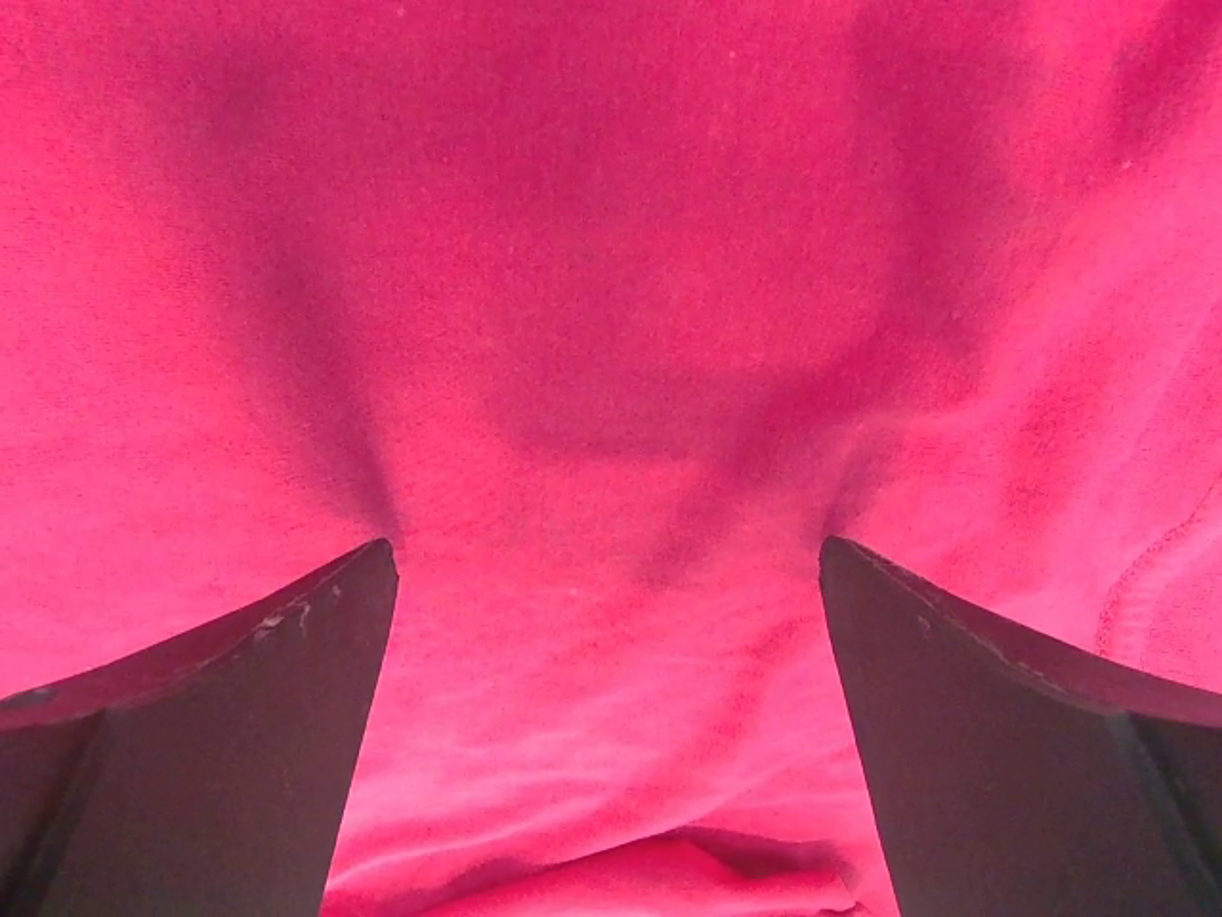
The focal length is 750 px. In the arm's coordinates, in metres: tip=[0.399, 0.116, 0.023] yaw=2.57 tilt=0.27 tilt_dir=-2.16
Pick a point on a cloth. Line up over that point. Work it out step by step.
Cloth: at (611, 383)
Going straight down, the gripper lands at: (606, 538)
Error right in the image ≈ 0.001 m
Error up in the image ≈ 0.037 m
Image right, in the arm's axes = (cos(yaw), sin(yaw)) = (cos(2.57), sin(2.57)) = (-0.841, 0.541)
Image up, in the arm's axes = (-sin(yaw), cos(yaw)) = (-0.541, -0.841)
Move = error right × image right + error up × image up = 0.001 × (-0.841, 0.541) + 0.037 × (-0.541, -0.841) = (-0.021, -0.031) m
New position = tip + move = (0.399, 0.116) + (-0.021, -0.031) = (0.378, 0.085) m
Distance to move = √((-0.021)² + (-0.031)²) = 0.037 m
Lined up before the move (within 0.02 m)? 0.037 ≥ 0.02, so no
